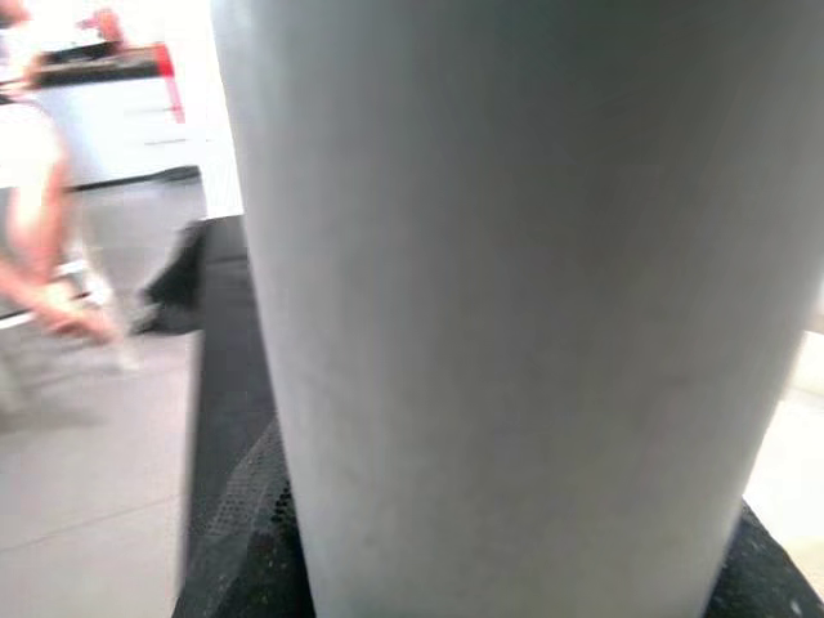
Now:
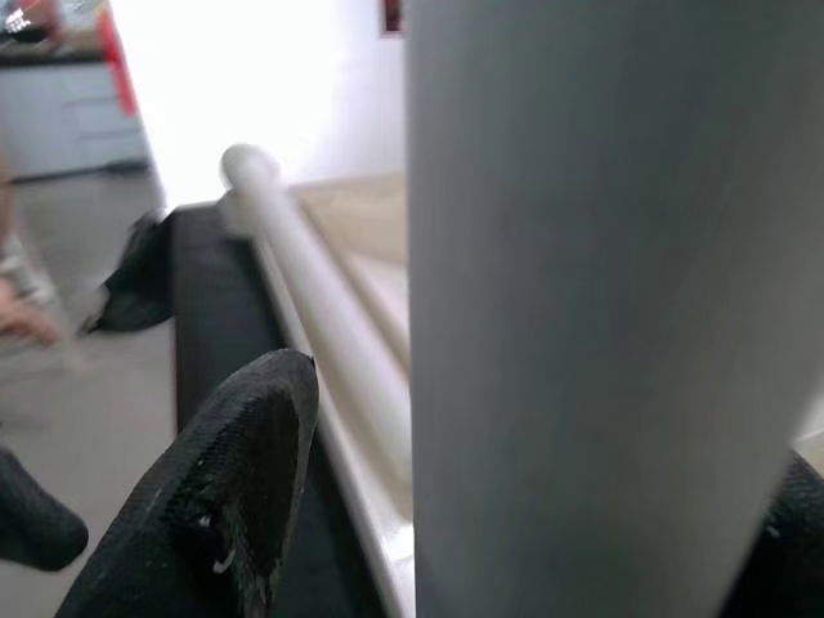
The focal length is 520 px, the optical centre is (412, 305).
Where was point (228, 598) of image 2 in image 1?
on the gripper
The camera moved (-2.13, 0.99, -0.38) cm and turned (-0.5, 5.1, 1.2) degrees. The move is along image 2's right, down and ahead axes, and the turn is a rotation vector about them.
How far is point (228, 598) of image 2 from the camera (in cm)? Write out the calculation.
Same point in image 1: it moves with the camera, so can't triangulate
Depth ≈ 6.0 cm
